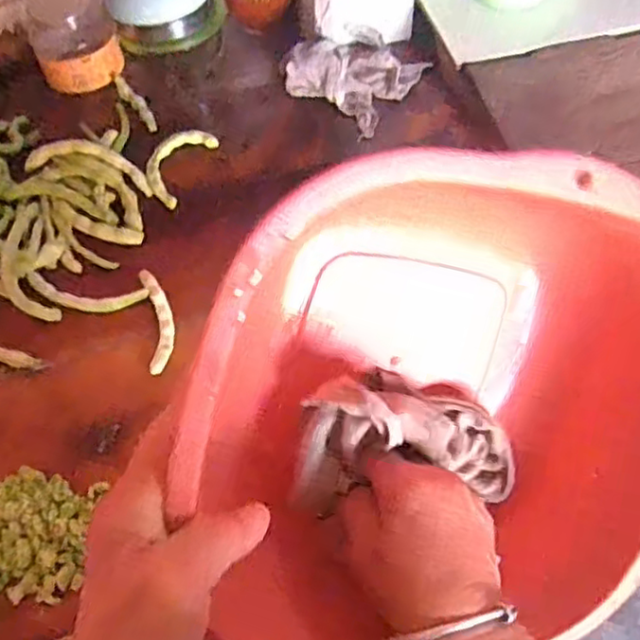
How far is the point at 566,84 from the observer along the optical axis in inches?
31.03

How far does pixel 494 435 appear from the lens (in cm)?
39.7

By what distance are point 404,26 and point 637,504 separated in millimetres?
737

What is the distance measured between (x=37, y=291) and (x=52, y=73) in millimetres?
347

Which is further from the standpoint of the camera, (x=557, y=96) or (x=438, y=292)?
(x=557, y=96)

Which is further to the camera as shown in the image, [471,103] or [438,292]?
[471,103]

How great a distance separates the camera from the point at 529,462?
406 mm

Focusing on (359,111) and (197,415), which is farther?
(359,111)

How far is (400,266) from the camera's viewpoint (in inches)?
18.30

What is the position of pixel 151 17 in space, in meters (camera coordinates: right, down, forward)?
(-0.216, -0.388, 0.850)

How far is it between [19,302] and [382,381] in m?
0.461

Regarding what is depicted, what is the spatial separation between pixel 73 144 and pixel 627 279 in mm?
652

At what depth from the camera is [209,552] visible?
0.262 metres

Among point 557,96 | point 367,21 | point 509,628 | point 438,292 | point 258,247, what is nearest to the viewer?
point 258,247

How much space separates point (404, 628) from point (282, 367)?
146mm

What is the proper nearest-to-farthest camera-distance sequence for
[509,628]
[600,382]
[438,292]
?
1. [509,628]
2. [600,382]
3. [438,292]

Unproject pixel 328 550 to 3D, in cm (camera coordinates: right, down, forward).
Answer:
(0.4, 12.4, 35.7)

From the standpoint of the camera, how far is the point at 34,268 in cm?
69.6

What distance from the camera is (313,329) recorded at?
371 millimetres

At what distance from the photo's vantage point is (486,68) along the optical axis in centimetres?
81.1

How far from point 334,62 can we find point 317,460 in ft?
2.069

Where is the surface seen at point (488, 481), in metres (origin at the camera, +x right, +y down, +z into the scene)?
(0.104, 0.099, 0.407)

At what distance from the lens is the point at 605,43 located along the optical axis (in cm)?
82.4
